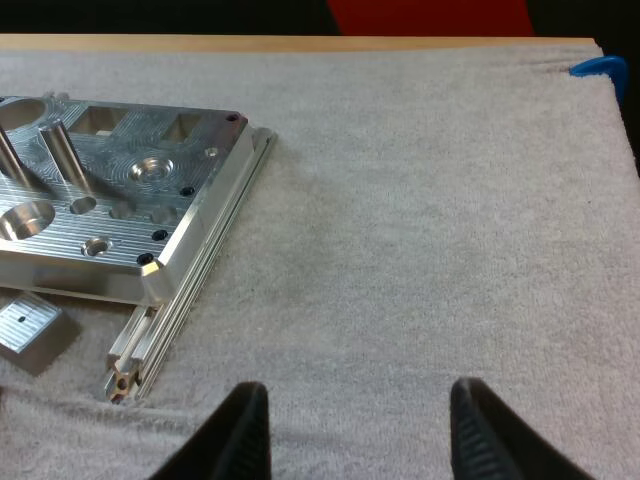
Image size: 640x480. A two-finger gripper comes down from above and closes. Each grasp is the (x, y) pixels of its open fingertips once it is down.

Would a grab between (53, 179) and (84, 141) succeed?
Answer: Yes

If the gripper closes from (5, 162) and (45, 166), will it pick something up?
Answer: No

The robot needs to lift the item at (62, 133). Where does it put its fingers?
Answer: [[42, 158], [85, 159]]

